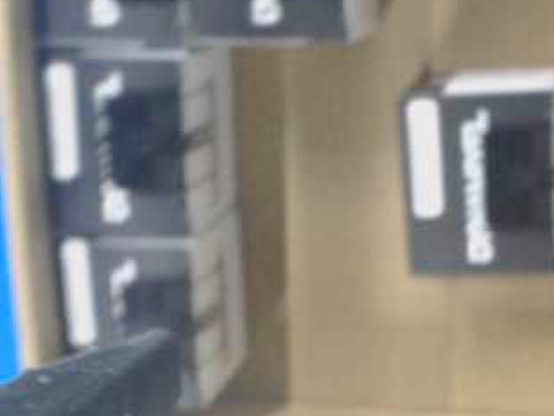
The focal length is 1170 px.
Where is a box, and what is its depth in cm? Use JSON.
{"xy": [481, 130], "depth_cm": 35.6}
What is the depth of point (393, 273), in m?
0.431
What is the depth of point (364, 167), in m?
0.420
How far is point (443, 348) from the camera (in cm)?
43.7
